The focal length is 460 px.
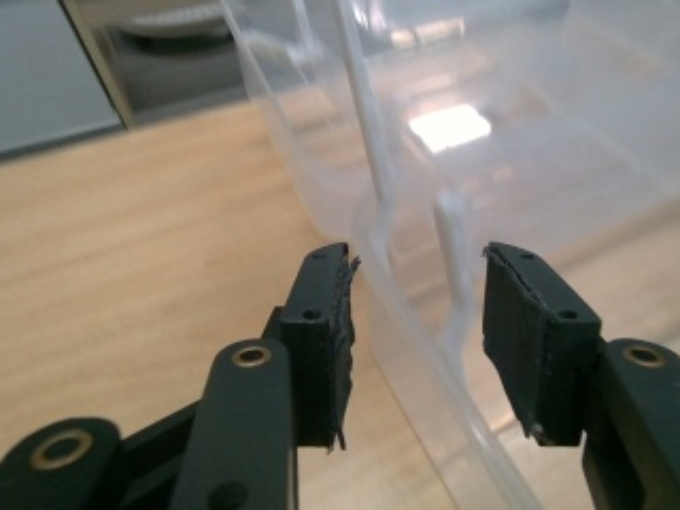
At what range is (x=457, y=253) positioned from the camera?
147 millimetres

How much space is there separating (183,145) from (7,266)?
160 millimetres

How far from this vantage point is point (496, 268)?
9.8cm

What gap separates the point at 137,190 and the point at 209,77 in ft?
4.488

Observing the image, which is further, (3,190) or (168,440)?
(3,190)

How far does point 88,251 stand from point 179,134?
0.453 feet

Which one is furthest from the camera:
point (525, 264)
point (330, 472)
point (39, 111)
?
point (39, 111)

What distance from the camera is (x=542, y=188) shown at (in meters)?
0.352

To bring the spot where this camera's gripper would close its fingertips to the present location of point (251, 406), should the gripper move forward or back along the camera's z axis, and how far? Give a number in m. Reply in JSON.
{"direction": "back", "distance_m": 0.053}

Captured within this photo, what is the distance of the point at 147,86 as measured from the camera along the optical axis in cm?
158.0

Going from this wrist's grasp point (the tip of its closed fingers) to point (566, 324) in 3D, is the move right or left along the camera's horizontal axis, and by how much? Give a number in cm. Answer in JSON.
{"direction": "right", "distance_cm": 1.9}

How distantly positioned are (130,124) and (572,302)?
1.501 meters

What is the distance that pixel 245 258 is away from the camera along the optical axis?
1.073 feet

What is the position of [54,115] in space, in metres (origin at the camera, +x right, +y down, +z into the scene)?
(-0.758, -0.371, 1.272)

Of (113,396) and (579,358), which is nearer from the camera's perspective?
(579,358)

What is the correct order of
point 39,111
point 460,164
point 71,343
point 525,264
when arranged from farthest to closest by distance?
point 39,111 → point 460,164 → point 71,343 → point 525,264

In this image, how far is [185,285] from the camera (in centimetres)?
31.5

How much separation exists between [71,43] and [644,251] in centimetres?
133.0

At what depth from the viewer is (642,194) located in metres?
0.344

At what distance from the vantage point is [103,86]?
127.0cm

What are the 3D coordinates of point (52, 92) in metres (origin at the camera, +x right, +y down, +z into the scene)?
(-0.738, -0.418, 1.229)

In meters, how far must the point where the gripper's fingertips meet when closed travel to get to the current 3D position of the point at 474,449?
0.163

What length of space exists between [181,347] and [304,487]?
0.113m

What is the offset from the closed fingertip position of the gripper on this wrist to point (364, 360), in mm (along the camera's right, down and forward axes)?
(-2, 55, 160)

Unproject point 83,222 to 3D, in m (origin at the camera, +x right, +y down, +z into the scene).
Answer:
(-0.192, -0.025, 0.359)

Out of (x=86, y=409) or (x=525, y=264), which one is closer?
(x=525, y=264)

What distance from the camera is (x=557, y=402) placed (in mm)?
75
